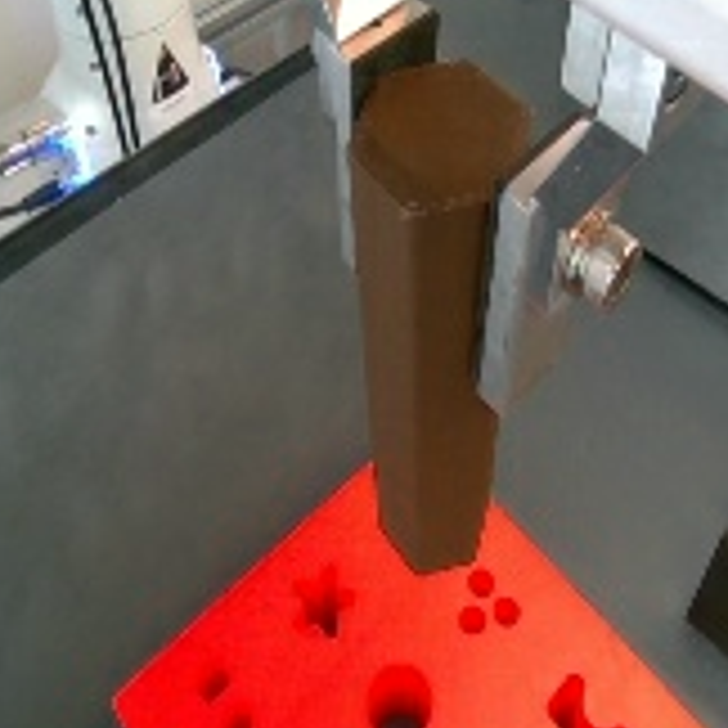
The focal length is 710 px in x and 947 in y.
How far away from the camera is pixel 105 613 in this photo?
413 mm

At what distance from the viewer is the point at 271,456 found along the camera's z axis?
0.472 metres

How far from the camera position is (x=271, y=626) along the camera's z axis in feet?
1.319

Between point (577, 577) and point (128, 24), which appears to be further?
point (128, 24)

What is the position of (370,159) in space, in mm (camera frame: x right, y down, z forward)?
(1, -27, 127)

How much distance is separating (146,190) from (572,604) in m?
0.319

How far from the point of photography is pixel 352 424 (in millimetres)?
503

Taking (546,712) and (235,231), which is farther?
(235,231)

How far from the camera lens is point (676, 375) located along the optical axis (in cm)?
55.9

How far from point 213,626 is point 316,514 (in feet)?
0.267

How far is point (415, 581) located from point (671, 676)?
0.171m

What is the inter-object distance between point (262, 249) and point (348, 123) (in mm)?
348

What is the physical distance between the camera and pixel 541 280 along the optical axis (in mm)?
118

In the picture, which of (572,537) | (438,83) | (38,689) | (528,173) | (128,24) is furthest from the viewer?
(128,24)

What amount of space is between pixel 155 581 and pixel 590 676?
10.24 inches

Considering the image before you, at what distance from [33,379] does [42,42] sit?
63.9 cm

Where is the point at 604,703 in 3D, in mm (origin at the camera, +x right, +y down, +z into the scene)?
(130, 138, 365)

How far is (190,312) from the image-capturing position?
17.90 inches

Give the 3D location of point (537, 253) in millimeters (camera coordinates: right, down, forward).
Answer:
(28, -13, 115)

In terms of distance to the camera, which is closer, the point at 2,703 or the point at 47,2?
the point at 2,703

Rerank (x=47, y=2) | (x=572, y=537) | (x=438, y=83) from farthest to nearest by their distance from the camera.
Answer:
(x=47, y=2) → (x=572, y=537) → (x=438, y=83)

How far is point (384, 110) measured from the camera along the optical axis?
135 millimetres

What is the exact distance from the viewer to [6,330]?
1.322 ft
